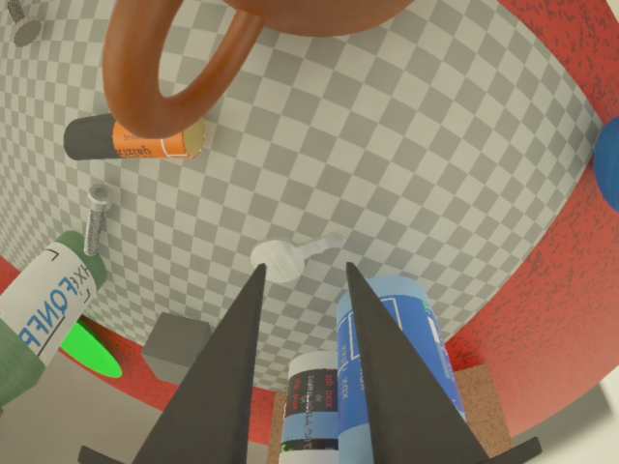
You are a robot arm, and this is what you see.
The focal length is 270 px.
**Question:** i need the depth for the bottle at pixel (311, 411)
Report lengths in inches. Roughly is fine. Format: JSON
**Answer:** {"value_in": 6}

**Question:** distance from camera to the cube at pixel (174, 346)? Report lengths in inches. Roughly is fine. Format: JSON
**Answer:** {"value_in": 6}

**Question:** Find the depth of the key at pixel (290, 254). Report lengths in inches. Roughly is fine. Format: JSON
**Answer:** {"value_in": 5}

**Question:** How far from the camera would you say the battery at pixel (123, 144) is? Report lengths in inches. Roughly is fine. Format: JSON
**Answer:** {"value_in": 3}

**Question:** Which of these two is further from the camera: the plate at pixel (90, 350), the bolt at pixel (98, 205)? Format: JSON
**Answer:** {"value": "plate"}

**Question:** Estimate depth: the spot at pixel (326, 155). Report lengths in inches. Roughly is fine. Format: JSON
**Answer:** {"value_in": 4}

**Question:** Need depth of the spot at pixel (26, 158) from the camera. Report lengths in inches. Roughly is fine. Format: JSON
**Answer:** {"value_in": 4}

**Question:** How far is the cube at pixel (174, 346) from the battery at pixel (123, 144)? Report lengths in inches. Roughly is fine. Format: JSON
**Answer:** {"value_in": 5}

